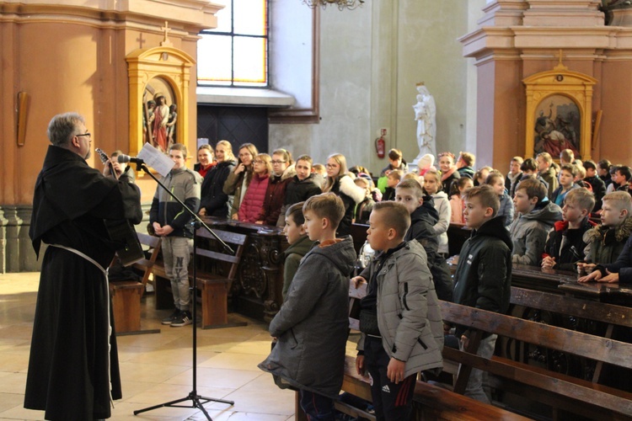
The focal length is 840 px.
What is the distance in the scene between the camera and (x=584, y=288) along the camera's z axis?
490cm

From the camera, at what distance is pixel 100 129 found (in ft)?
41.0

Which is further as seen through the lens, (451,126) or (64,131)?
(451,126)

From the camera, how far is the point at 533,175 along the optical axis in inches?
417

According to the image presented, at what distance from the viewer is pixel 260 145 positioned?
68.4ft

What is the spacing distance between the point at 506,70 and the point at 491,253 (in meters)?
10.8

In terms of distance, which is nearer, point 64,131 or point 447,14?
point 64,131

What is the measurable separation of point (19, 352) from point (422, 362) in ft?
14.9

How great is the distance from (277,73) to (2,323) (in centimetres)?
1392

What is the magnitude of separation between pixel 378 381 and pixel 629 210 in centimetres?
239

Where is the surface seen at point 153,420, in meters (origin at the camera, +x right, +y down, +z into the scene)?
(-1.03, 1.34, 5.32)

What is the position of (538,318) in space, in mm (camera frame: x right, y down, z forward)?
(1459, 712, 5496)

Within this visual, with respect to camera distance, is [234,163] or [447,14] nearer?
[234,163]

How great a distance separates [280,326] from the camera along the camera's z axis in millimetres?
4301

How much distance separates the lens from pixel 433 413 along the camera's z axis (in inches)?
159

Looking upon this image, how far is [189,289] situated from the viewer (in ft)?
27.7

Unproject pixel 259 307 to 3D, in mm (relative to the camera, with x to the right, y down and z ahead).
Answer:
(-579, 990, 8508)

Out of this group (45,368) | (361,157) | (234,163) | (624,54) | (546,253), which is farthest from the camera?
(361,157)

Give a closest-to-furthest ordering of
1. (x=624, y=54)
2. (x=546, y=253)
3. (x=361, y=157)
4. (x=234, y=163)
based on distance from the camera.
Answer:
(x=546, y=253) → (x=234, y=163) → (x=624, y=54) → (x=361, y=157)

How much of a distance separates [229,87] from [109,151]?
850 centimetres

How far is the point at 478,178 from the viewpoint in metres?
10.7

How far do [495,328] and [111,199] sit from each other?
7.27 ft

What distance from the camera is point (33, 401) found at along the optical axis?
185 inches
